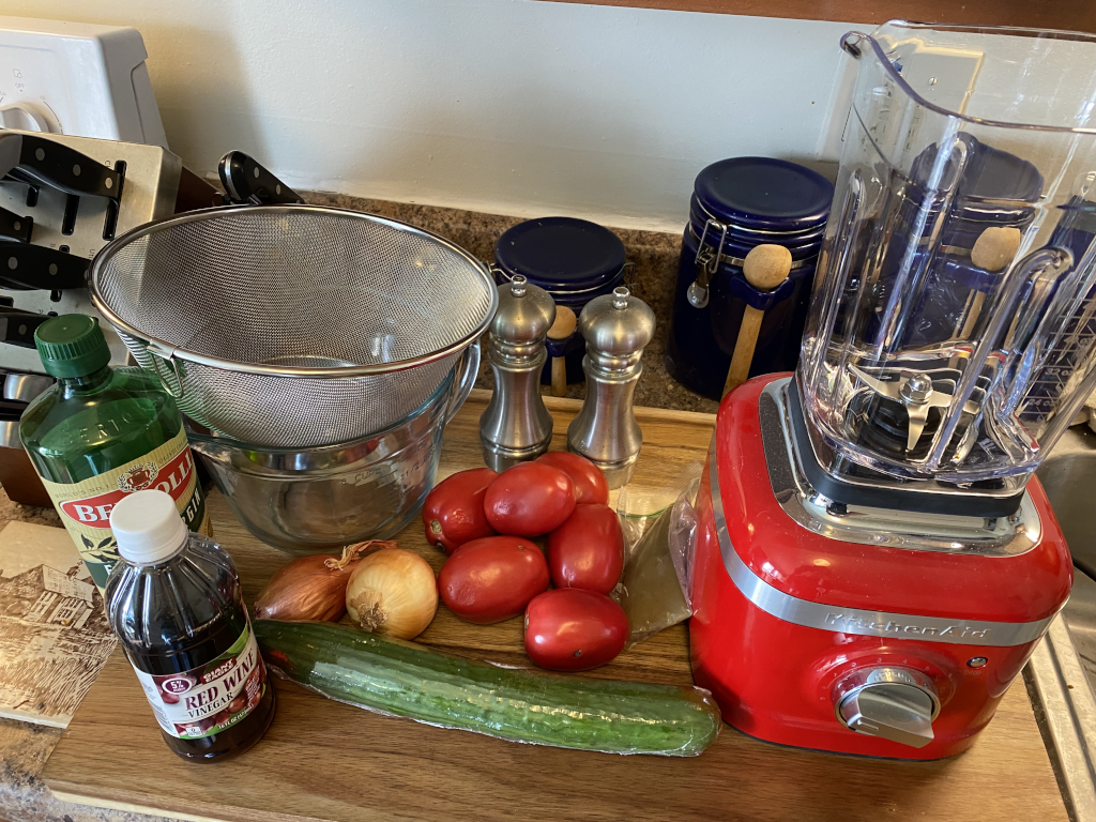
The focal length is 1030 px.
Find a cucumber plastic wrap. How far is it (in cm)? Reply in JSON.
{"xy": [488, 691], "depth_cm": 64.8}
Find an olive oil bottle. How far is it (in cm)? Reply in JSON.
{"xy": [103, 440], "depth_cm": 62.7}
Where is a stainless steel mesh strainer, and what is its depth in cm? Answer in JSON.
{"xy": [291, 318], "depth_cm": 80.4}
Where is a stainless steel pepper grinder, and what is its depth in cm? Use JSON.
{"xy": [610, 382], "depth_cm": 75.8}
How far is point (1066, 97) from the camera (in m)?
0.665
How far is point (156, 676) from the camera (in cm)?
57.4
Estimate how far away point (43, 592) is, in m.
0.729
